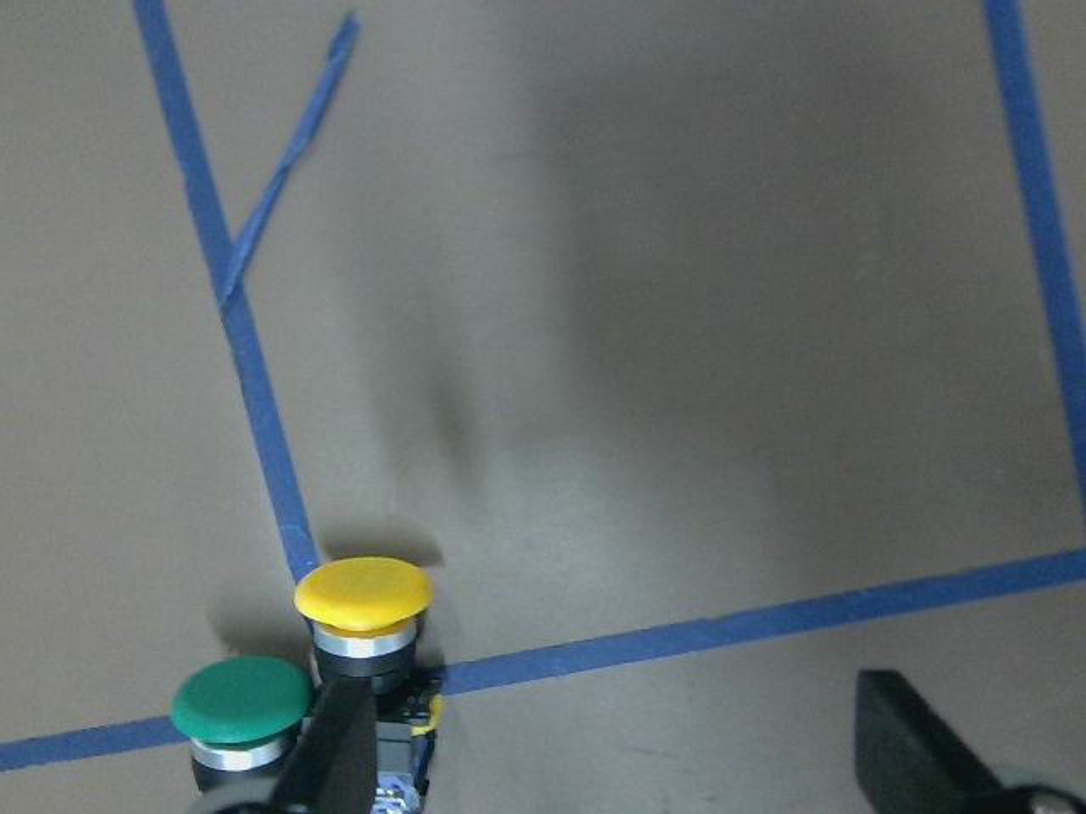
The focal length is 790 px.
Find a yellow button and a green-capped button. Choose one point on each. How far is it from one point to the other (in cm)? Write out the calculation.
Yellow button: at (360, 594), depth ≈ 23.1 cm
Green-capped button: at (243, 699), depth ≈ 23.6 cm
Offset in the image plane ≈ 4.9 cm
Depth offset = 23.6 − 23.1 = 0.5 cm
Straight-line distance = √(offset in the image plane² + depth offset²) = √(4.9² + 0.5²) = 4.9 cm
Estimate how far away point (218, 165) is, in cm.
23.1
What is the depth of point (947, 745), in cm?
11.7
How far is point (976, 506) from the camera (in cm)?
22.7
